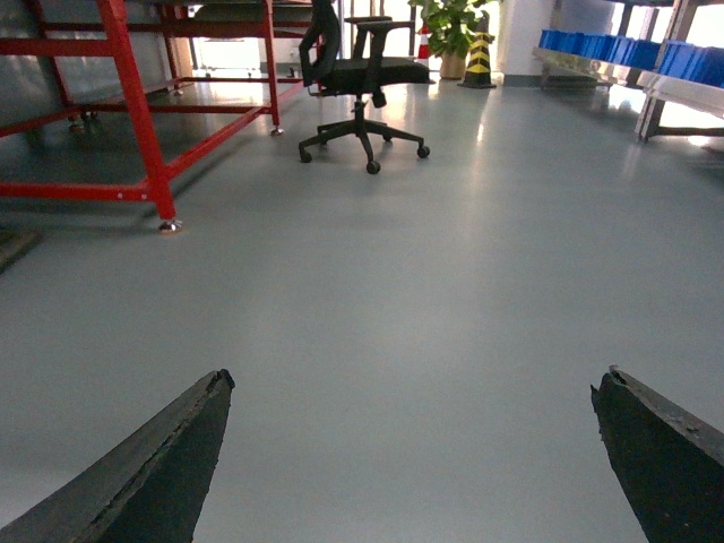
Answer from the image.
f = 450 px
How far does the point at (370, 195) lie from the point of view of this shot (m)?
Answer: 1.83
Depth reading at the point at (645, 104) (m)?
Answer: 2.58
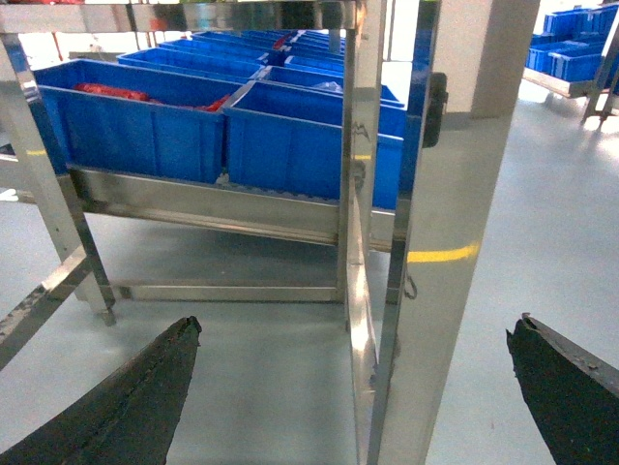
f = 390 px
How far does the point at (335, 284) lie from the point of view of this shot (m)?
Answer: 0.94
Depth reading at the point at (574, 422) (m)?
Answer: 0.08
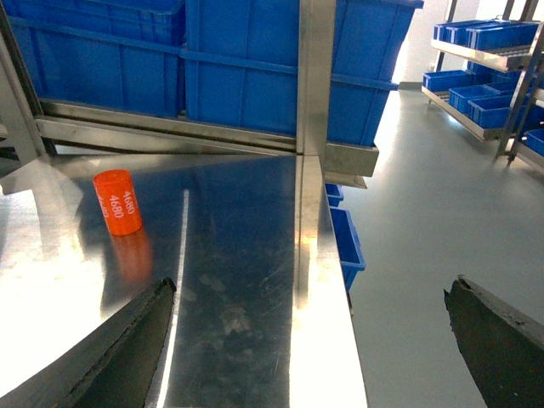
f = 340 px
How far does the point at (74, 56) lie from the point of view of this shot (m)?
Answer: 0.79
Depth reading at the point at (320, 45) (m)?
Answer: 0.63
